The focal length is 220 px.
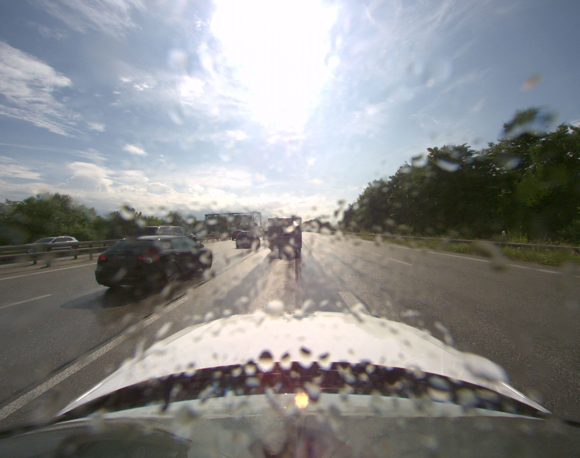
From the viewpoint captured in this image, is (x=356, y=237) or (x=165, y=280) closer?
(x=165, y=280)

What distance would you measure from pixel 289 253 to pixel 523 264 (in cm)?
1067

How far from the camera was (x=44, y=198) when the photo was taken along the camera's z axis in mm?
32967

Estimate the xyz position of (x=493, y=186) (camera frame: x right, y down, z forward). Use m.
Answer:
(17.69, -3.64, 18.86)

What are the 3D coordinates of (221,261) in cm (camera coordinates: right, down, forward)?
(-334, 160, 1094)

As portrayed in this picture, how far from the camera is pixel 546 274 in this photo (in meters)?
6.88

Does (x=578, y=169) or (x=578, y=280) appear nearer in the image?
(x=578, y=280)

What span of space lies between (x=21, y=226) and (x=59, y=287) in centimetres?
3927

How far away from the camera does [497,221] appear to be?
46.1 feet

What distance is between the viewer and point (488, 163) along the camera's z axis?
17941 mm

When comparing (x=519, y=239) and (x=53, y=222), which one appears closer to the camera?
(x=519, y=239)

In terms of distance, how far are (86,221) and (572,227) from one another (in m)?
69.7

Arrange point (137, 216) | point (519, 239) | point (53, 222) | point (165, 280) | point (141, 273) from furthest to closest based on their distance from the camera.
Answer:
point (137, 216), point (53, 222), point (519, 239), point (165, 280), point (141, 273)

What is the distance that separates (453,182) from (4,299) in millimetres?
24865

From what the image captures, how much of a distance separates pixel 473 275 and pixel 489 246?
7.06 m

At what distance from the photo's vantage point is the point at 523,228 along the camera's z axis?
12.3m

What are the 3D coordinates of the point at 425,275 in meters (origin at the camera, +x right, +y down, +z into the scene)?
(4.33, 1.45, 6.97)

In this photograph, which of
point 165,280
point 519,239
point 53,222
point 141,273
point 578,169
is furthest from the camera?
point 53,222

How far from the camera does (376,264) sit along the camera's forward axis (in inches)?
370

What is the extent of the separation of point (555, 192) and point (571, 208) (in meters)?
1.35

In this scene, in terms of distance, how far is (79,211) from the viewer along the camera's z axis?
1917 inches

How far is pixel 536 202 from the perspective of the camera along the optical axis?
12401 mm

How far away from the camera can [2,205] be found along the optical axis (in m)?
37.7
